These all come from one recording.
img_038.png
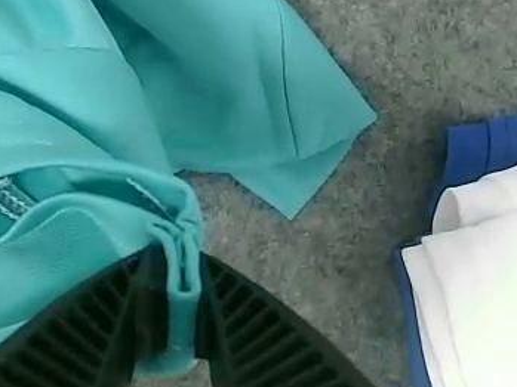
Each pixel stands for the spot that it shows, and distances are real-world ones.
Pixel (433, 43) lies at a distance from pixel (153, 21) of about 5 inches.
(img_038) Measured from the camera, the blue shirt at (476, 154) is 11 inches away.
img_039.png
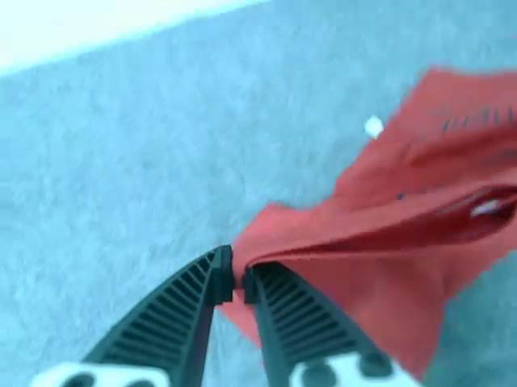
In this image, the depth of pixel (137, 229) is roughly 15 inches.
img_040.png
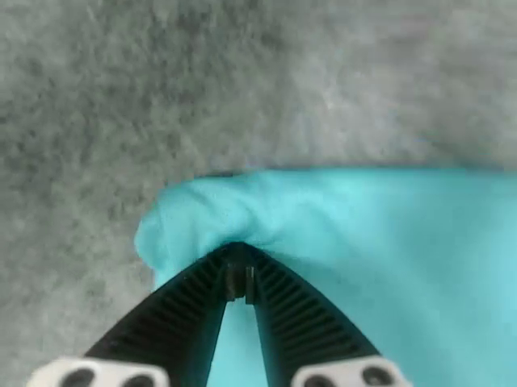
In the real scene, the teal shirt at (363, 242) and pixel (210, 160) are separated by 2 inches, point to point.
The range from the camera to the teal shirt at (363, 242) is 5 inches.
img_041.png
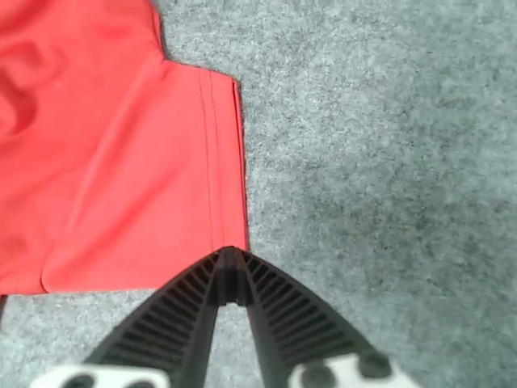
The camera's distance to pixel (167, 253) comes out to 7 inches.
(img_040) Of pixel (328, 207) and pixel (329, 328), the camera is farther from pixel (328, 207).
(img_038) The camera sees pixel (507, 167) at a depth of 11 inches.
